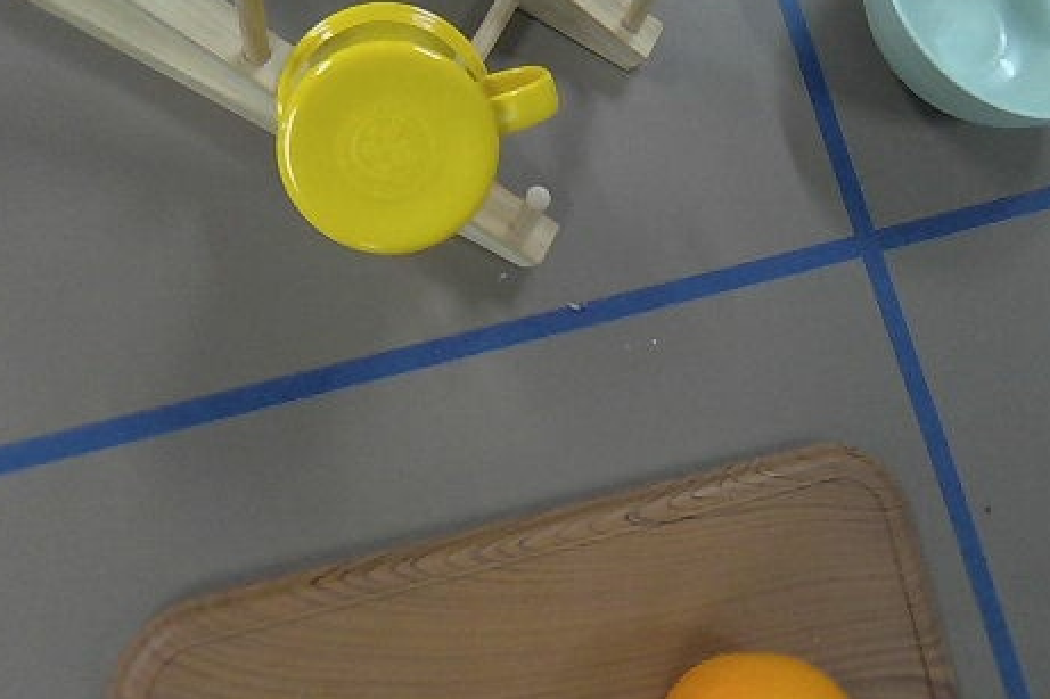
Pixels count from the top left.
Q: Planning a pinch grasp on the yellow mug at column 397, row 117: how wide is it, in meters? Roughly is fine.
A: Something like 0.07 m.
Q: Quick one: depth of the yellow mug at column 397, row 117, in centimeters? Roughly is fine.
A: 29 cm, roughly.
